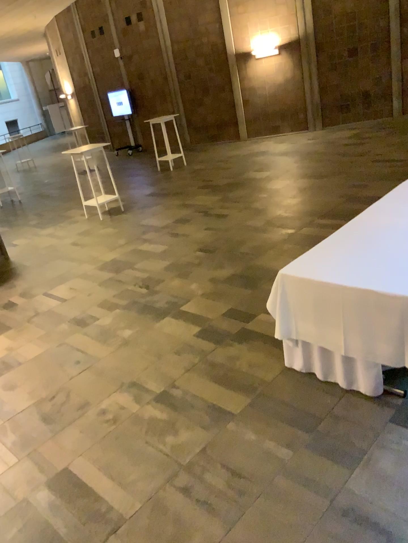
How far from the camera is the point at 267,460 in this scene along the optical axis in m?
2.43

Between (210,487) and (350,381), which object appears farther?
(350,381)

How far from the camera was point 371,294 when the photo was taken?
2.42 metres

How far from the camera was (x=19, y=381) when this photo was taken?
3.60 meters

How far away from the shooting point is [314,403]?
2.76m

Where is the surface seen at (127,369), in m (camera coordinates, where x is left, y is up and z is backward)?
(0.58, -0.79, -3.48)

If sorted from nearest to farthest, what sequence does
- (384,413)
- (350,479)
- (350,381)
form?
(350,479) < (384,413) < (350,381)

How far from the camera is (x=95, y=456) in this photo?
2689 mm

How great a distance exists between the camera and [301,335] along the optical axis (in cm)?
288

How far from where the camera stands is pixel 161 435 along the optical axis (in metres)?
2.75

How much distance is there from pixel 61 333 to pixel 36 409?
110 cm

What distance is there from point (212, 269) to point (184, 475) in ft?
8.77

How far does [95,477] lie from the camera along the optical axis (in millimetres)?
2541

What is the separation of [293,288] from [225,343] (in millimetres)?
1004

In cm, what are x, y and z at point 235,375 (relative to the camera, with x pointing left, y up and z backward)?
(-23, -77, -316)

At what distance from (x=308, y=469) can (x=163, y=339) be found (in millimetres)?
1757

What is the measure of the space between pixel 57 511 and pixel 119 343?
1.60 m

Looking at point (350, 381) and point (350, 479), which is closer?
point (350, 479)

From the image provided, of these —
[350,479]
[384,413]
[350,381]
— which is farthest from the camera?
[350,381]

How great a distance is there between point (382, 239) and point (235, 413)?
1.47m

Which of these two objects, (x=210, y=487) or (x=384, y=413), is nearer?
(x=210, y=487)

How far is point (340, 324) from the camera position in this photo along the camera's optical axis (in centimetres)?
264

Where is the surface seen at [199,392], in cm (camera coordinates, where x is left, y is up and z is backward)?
(2, -86, -306)
